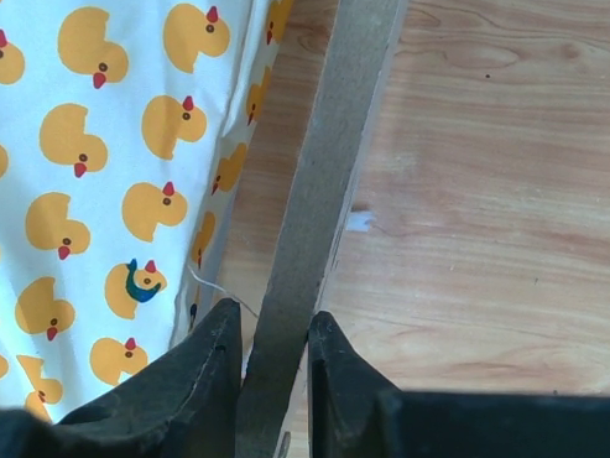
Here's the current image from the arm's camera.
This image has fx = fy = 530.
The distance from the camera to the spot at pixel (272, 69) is 322 mm.
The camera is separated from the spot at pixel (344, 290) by 347 mm.
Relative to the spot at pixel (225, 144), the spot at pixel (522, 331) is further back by 51 mm.
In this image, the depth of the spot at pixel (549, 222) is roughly 339 mm.
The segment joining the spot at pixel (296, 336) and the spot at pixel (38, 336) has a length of 134 mm.
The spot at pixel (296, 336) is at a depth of 133 mm.
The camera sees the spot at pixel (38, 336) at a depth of 212 mm.
